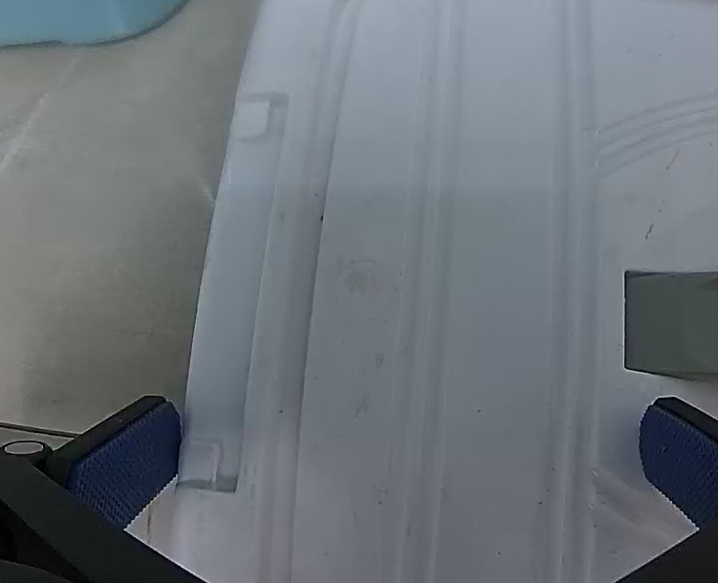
I'd like the distance from the camera to the white plastic box lid at (472, 194).
14.9 cm
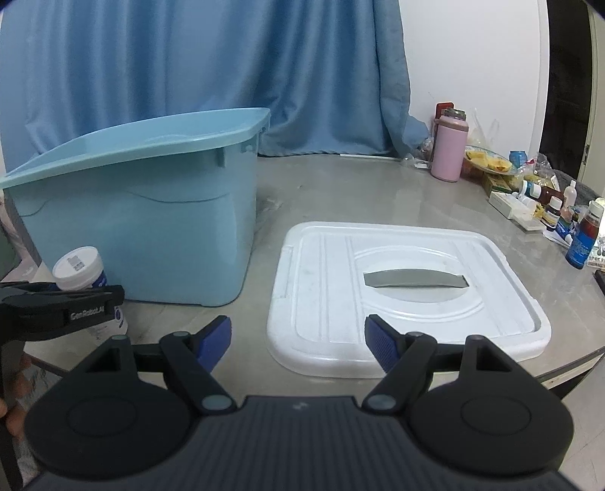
I'd like the distance from the camera to the white bin lid at (401, 295).
28.2 cm
